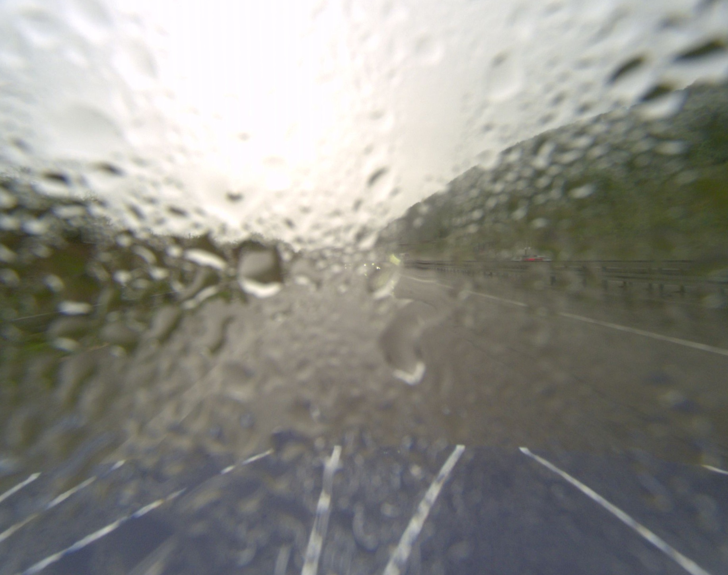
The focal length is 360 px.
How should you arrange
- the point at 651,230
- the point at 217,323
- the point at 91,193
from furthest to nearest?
the point at 651,230 → the point at 91,193 → the point at 217,323

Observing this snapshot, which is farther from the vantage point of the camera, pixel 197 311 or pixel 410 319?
pixel 197 311

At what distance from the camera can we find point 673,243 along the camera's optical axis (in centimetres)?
3955

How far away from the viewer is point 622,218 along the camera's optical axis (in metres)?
56.5

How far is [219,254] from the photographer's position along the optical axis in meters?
34.0

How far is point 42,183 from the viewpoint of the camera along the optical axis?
16113 millimetres

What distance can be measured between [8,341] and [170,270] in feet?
55.7

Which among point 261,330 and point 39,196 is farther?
point 39,196

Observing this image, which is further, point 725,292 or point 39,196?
point 39,196

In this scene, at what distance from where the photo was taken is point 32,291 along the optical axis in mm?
10885

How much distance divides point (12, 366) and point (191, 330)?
11.5 ft

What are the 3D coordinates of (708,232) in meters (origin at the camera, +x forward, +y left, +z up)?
(38.61, -34.09, 5.68)

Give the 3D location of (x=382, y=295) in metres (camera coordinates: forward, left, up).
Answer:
(16.95, -0.77, -0.32)

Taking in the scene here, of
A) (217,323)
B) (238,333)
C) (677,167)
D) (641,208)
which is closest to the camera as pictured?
(238,333)

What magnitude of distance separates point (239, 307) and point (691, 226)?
49707mm

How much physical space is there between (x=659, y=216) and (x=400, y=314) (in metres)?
49.8

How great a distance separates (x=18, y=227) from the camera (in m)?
13.8

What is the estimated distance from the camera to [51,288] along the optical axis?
1170 cm

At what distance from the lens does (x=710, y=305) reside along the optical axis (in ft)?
37.8

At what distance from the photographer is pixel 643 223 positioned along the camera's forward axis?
46836mm

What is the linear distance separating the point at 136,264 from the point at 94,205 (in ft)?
12.9

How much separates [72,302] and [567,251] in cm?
6105

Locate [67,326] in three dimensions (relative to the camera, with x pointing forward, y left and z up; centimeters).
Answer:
(666, 577, -75)
